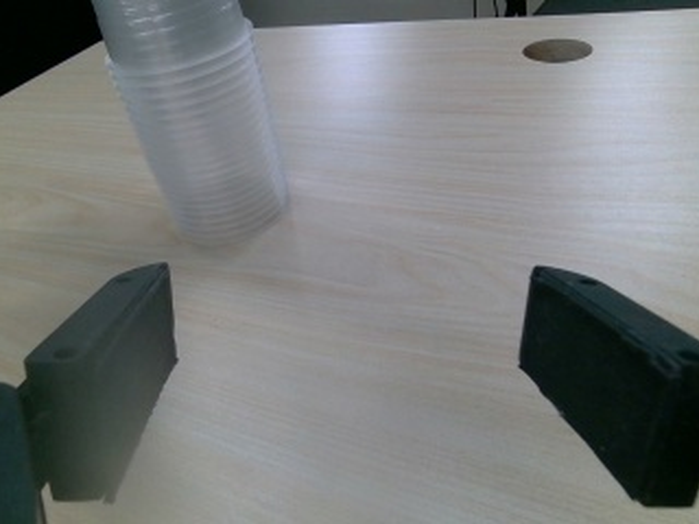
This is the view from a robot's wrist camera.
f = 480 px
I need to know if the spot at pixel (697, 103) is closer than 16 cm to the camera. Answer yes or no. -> No.
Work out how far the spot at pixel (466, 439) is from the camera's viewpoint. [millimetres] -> Estimated at 164 mm.
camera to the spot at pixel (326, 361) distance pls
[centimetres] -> Around 19.2 cm.
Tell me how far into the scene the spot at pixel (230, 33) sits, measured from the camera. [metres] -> Estimated at 0.203 m.
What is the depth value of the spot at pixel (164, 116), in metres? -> Close to 0.208 m.
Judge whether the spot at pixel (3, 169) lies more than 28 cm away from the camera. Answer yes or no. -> Yes.
